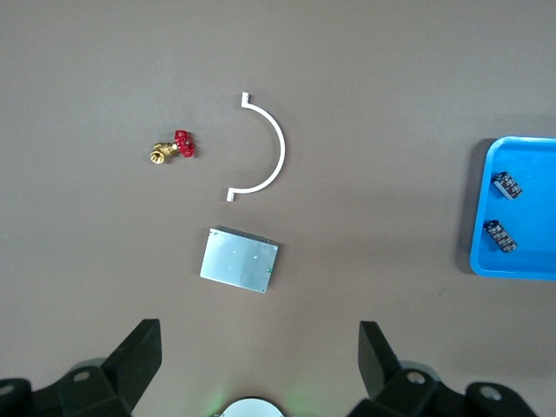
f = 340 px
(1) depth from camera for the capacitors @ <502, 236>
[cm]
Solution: In camera coordinates, the capacitors @ <502, 236> has a depth of 62.5cm.
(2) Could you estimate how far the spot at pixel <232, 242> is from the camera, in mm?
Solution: Along the camera's viewing axis, the spot at pixel <232, 242> is 629mm out.
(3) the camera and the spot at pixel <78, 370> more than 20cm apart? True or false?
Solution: false
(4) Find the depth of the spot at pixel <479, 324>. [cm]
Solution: The camera is separated from the spot at pixel <479, 324> by 69.0cm.
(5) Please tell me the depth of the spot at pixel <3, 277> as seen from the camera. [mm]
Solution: The camera is separated from the spot at pixel <3, 277> by 690mm.
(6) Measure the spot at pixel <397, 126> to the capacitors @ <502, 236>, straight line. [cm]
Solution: Measured in 3D, the distance from the spot at pixel <397, 126> to the capacitors @ <502, 236> is 28.6cm.
